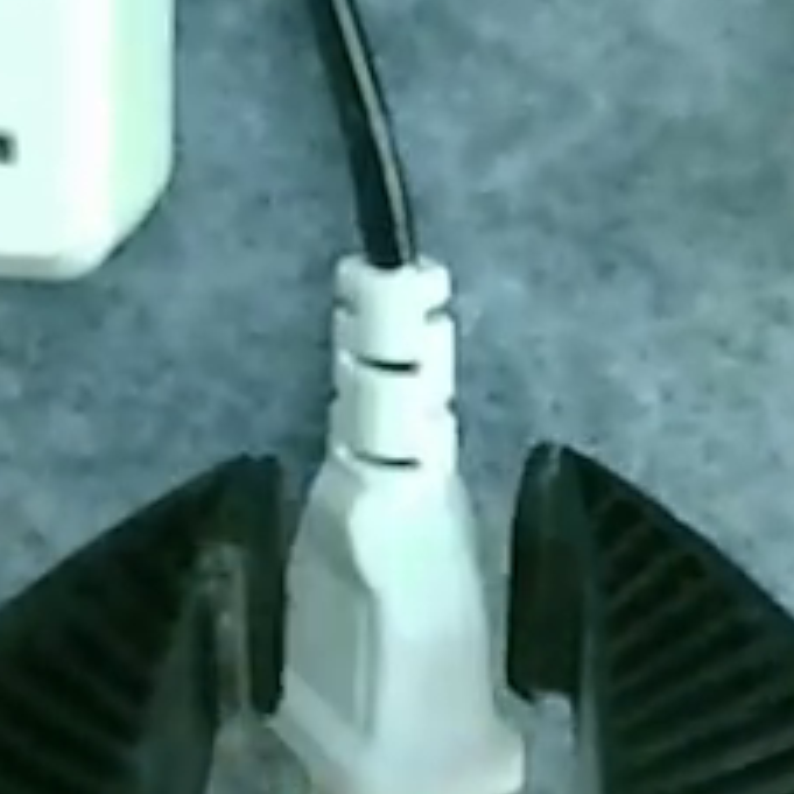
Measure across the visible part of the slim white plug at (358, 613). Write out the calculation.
True span ≈ 1.5 cm
Endpoints: (287, 625), (483, 594)
Span in the image = √((483 − 287)² + (625 − 594)²) = 198 px
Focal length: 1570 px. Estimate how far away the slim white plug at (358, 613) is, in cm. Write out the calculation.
Depth = focal length × true span ÷ span in the image = 1570 × 1.5 ÷ 198 = 11.9 cm
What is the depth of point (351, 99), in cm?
12.0
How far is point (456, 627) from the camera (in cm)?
11.3
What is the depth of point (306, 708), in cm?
11.6
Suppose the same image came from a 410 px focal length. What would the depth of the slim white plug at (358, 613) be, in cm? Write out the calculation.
Depth = focal length × true span ÷ span in the image = 410 × 1.5 ÷ 198 = 3.1 cm
